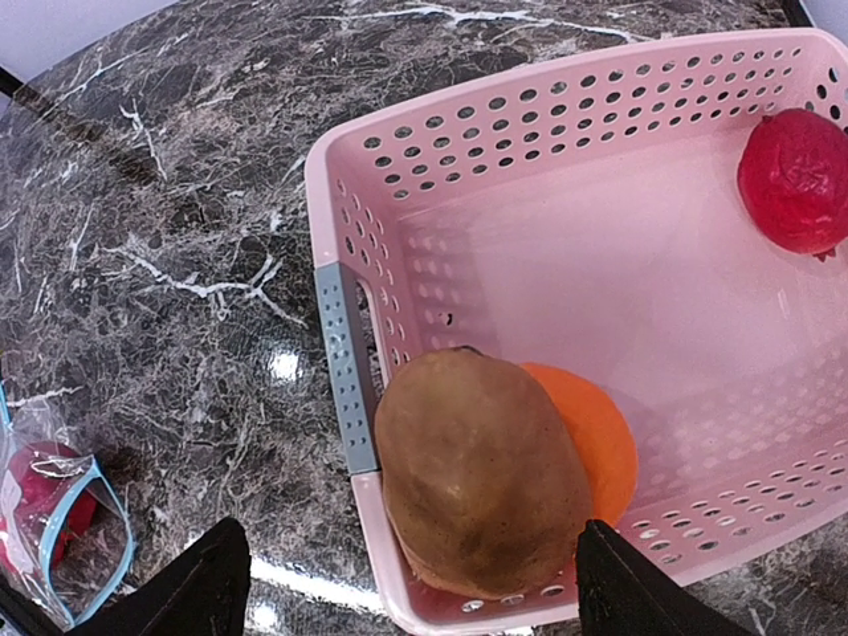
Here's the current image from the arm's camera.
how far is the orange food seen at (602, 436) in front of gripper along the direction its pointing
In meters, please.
0.060 m
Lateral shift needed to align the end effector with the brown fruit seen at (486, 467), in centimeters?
Right: 1.9 cm
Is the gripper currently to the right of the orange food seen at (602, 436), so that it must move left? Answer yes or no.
No
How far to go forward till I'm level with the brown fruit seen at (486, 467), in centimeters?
2.3 cm
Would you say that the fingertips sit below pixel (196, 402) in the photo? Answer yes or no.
Yes
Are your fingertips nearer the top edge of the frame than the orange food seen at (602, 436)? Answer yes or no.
No
